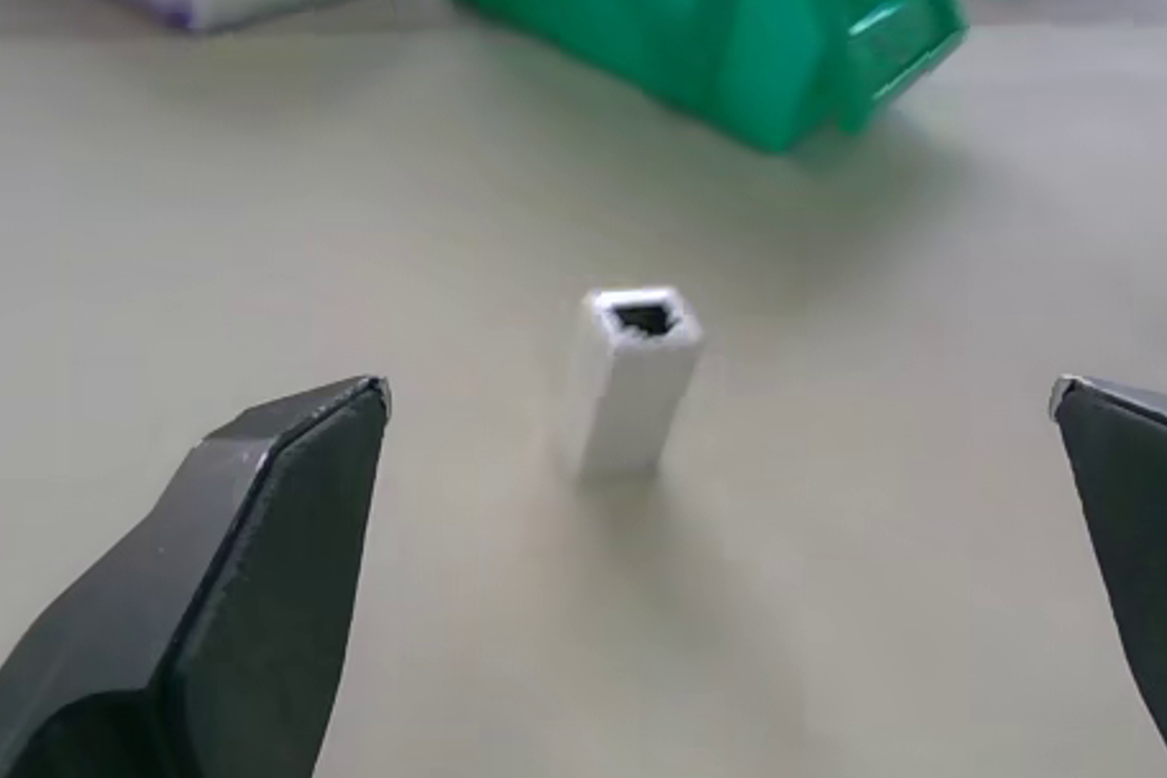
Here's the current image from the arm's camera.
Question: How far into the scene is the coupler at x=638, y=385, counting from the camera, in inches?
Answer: Its depth is about 7.5 in.

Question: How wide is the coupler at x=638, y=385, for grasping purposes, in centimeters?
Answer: I'd put it at 2.3 cm.

